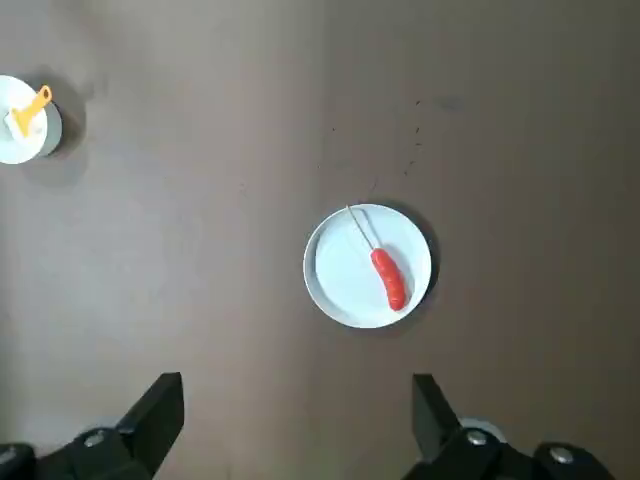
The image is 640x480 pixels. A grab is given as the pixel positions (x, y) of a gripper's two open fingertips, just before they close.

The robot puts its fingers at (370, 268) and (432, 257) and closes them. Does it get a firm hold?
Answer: Yes

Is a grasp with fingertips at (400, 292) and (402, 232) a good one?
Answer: No

